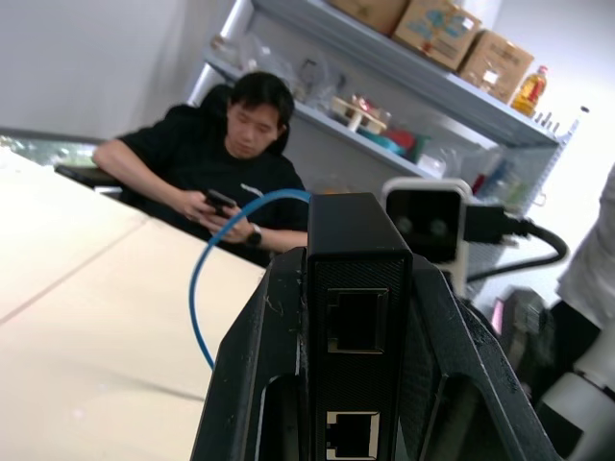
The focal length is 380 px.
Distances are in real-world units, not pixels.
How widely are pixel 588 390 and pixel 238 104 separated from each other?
1029 mm

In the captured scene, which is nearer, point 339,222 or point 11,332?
point 339,222

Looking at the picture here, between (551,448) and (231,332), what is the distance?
0.052 m

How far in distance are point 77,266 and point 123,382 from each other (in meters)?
0.186

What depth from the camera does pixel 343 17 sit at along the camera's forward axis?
1406mm

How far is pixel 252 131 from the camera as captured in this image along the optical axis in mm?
1112

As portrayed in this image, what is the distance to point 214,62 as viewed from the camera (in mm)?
1454

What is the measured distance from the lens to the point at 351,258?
0.237ft

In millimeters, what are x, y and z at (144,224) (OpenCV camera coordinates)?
(-284, -15, 659)

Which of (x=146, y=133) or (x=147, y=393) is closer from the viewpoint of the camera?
(x=147, y=393)

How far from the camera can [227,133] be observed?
1.170 m

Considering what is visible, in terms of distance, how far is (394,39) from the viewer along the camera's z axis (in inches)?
55.92

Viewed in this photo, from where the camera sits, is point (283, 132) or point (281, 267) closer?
point (281, 267)

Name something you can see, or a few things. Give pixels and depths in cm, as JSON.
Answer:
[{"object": "seated person", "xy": [230, 162], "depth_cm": 113.9}]

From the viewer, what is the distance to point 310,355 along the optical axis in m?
0.076

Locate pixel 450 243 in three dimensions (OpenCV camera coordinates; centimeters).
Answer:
(7.1, 0.5, 18.9)

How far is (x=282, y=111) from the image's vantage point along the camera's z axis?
1.139 m

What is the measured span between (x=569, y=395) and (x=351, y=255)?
0.372m
